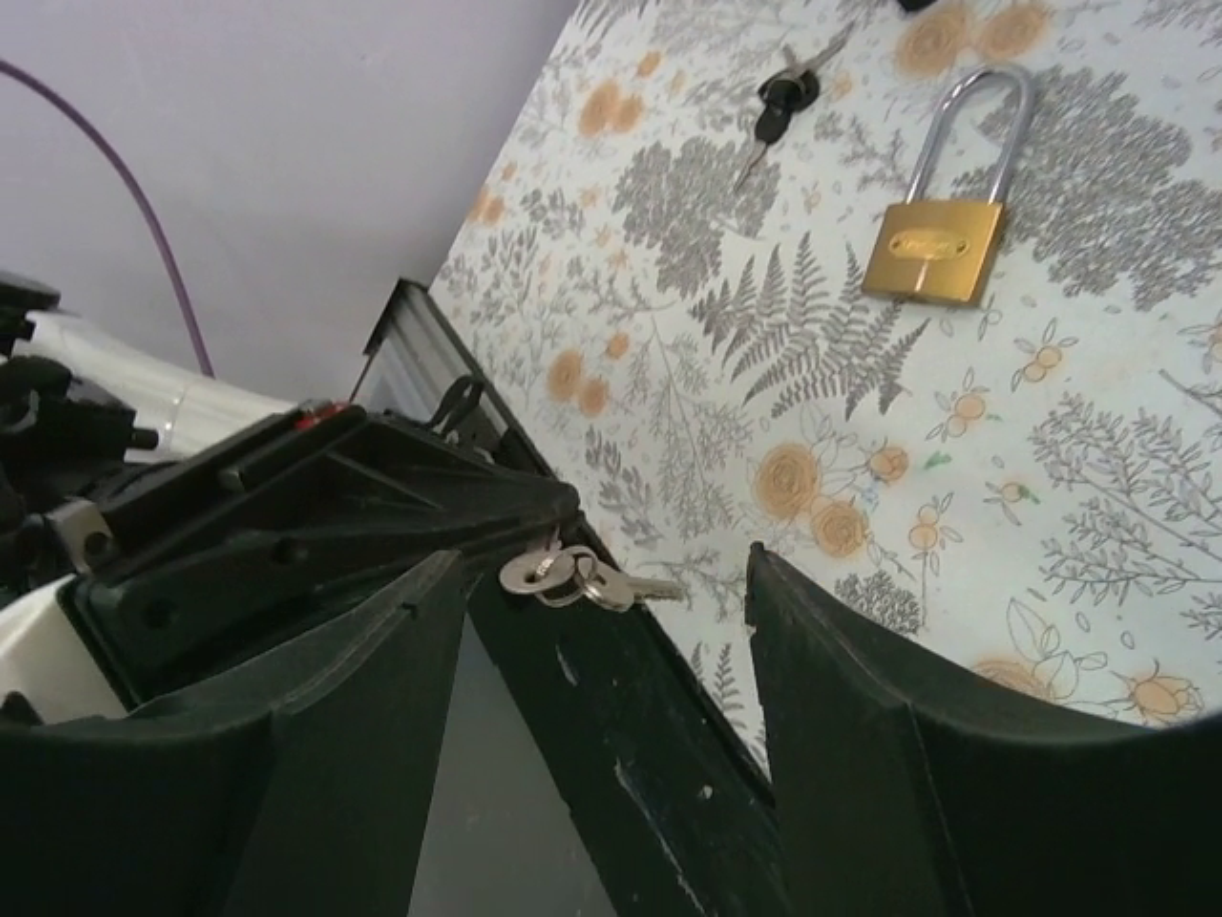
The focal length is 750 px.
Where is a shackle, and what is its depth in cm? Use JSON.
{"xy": [1016, 75], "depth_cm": 33.6}
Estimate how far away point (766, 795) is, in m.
0.368
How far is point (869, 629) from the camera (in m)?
0.101
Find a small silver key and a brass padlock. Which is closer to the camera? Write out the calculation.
Small silver key: pixel (617, 591), depth: about 20.4 cm
Brass padlock: pixel (936, 247), depth: about 34.1 cm
Depths: 20.4 < 34.1
Closer: small silver key
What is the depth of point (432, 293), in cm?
73.6
